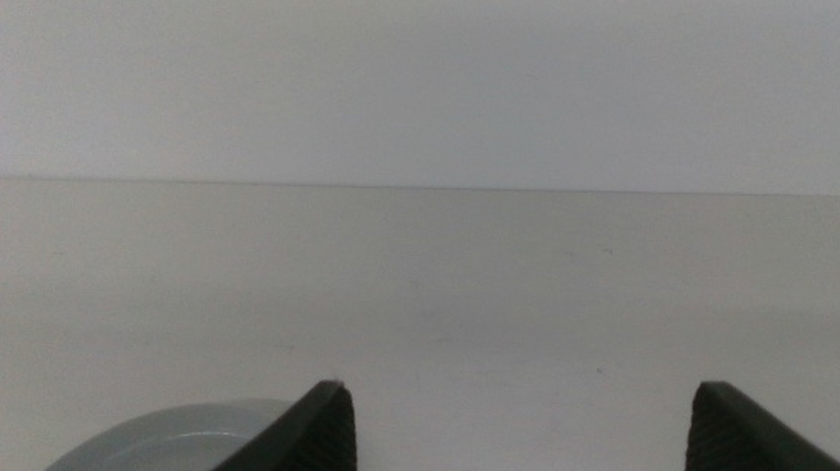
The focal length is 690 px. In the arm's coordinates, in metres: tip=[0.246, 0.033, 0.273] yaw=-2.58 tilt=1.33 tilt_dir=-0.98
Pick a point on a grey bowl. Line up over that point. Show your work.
Grey bowl: at (150, 458)
Spot straight below the gripper: below the image
Gap right in the image ≈ -0.248 m
Gap up in the image ≈ 0.205 m
Image right, in the arm's axes = (cos(yaw), sin(yaw)) = (cos(-2.58), sin(-2.58)) = (-0.846, -0.533)
Image up, in the arm's axes = (-sin(yaw), cos(yaw)) = (0.533, -0.846)
Move = gap right · image right + gap up · image up = -0.248 · (-0.846, -0.533) + 0.205 · (0.533, -0.846) = (0.319, -0.041) m
Goal = tip + move = (0.246, 0.033) + (0.319, -0.041) = (0.565, -0.008) m
Distance to move = √(0.319² + (-0.041)²) = 0.322 m
Already lined up (within 0.02 m)? 0.322 ≥ 0.02, so no
